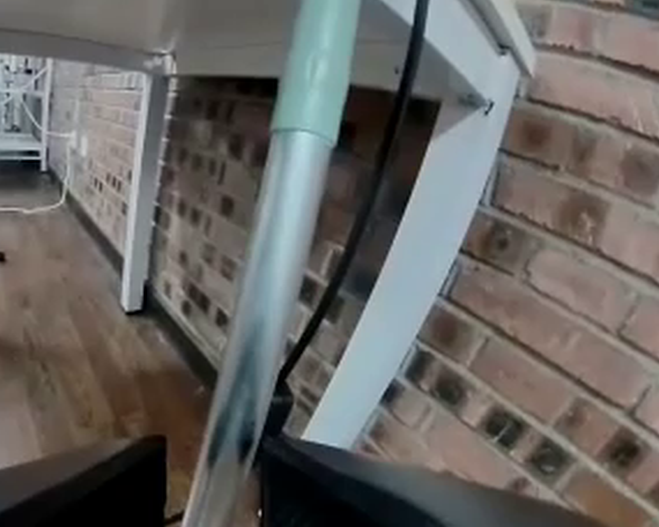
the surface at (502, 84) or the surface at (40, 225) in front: The surface at (502, 84).
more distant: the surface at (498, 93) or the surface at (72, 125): The surface at (72, 125).
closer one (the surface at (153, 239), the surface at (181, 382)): The surface at (181, 382).
